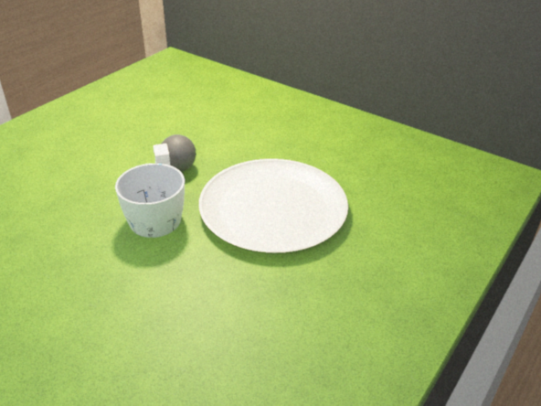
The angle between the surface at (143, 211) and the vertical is 4°.
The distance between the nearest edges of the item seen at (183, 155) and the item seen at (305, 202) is 51 millimetres.
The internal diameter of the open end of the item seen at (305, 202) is 232 millimetres.
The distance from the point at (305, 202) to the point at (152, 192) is 253 millimetres.
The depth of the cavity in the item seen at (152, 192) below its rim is 72 millimetres.
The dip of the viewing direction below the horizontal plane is 39°.
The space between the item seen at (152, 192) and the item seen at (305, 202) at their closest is 26 millimetres.
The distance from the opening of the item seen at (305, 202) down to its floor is 15 millimetres.
